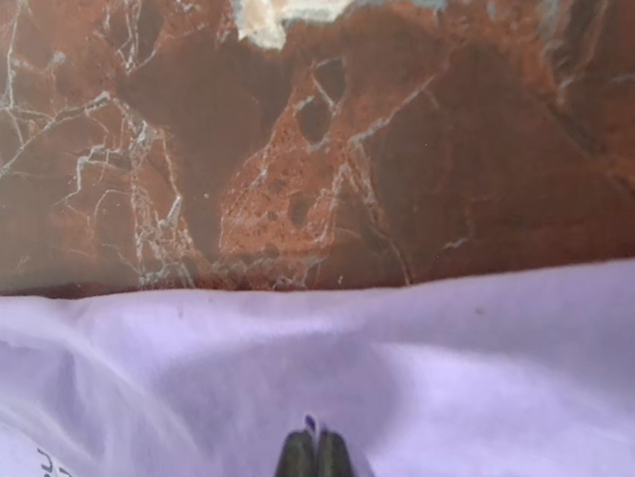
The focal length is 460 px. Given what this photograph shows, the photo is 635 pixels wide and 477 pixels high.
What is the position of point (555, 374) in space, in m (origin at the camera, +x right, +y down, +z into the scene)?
(0.050, 0.026, 0.101)

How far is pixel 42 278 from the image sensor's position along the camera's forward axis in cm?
22.8

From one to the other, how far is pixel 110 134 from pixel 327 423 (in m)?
0.127

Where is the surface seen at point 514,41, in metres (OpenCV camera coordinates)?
(0.042, -0.040, 0.096)

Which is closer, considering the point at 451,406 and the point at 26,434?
the point at 451,406

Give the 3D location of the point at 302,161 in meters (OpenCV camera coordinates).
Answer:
(-0.005, -0.021, 0.132)

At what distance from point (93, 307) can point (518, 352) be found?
16.5 centimetres

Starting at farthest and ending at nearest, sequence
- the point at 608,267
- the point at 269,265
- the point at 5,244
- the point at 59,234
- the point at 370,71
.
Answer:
the point at 5,244
the point at 59,234
the point at 269,265
the point at 370,71
the point at 608,267

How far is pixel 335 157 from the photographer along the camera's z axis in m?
0.126

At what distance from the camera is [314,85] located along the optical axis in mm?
124

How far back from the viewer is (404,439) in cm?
13.0

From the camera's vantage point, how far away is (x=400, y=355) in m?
0.121

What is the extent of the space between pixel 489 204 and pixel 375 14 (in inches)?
2.03

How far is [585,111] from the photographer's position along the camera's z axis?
0.093m

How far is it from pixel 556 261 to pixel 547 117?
30 mm

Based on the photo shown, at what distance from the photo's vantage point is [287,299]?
5.52 inches

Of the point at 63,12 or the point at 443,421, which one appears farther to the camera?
the point at 63,12

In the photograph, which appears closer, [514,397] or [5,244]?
[514,397]

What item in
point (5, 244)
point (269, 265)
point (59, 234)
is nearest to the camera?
point (269, 265)

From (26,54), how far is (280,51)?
0.138m

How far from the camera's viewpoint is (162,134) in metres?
0.160

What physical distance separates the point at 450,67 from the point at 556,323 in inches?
2.25

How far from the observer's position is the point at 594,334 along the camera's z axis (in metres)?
0.096
